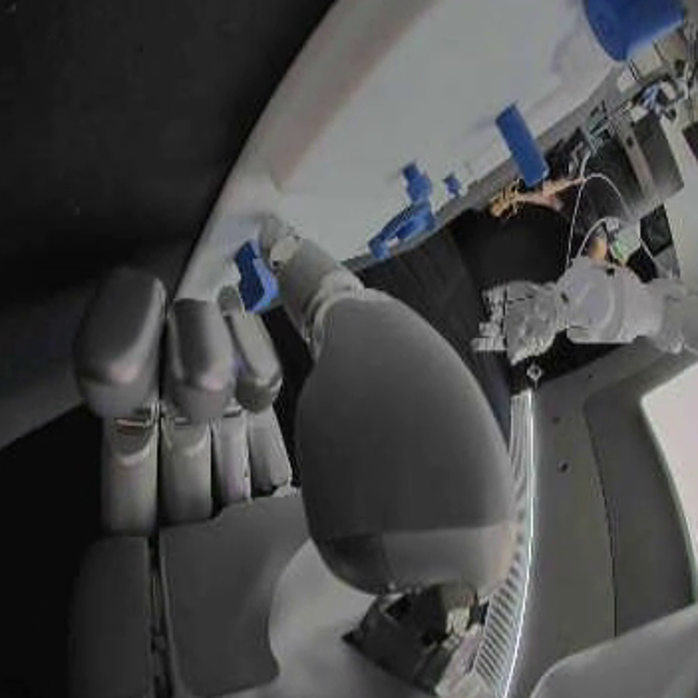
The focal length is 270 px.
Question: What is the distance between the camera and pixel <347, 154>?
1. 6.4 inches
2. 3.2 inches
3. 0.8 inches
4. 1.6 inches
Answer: 2.

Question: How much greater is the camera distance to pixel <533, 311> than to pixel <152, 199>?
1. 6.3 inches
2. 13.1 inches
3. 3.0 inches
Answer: 2.

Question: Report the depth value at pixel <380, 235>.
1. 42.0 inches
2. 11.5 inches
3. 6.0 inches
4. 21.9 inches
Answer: 2.

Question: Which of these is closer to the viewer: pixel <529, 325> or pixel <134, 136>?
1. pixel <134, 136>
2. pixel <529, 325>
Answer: 1.

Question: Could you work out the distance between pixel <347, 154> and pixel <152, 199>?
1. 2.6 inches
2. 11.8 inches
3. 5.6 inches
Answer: 1.

